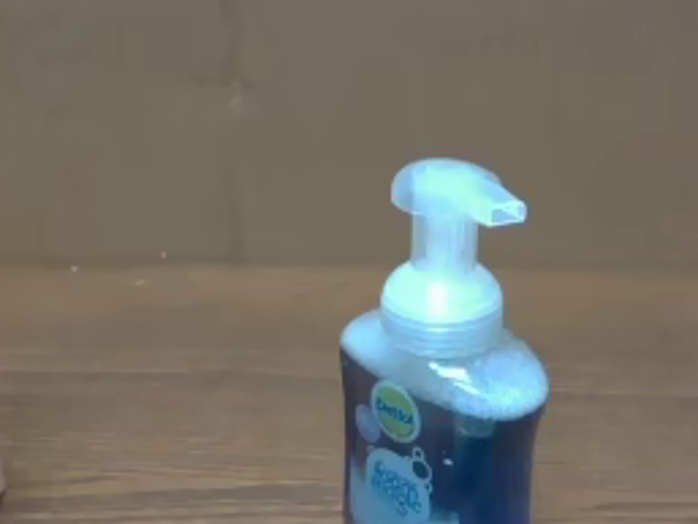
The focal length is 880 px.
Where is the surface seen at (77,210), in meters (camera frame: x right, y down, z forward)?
(-0.196, -0.037, 0.621)

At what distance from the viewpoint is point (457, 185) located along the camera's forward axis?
0.29 metres

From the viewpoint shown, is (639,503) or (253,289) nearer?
(639,503)

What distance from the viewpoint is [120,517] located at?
38.4cm

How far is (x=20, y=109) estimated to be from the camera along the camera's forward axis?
1.941ft

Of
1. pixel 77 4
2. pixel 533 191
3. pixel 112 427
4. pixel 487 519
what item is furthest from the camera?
pixel 533 191

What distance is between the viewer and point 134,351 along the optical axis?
0.52 metres

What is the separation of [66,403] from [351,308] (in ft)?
0.64

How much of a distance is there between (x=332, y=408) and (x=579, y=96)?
0.26m

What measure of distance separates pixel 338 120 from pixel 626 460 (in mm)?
283

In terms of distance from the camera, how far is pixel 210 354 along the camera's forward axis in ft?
1.71

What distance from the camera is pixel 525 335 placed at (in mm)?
540

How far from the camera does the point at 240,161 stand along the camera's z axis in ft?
1.97

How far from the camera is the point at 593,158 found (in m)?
0.59

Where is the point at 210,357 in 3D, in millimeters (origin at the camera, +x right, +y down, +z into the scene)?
(-83, 57, 518)

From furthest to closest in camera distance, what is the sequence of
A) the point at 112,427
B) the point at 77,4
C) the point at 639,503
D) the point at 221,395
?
the point at 77,4 → the point at 221,395 → the point at 112,427 → the point at 639,503

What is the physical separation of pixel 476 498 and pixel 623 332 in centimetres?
26.3

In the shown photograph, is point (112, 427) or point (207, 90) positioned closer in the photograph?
point (112, 427)

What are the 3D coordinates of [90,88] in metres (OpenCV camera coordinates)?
(-0.174, -0.117, 0.584)

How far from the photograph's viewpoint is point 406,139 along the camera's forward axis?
591 mm

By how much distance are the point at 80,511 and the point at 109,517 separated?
15mm

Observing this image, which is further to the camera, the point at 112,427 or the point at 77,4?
the point at 77,4

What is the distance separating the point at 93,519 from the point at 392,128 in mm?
322
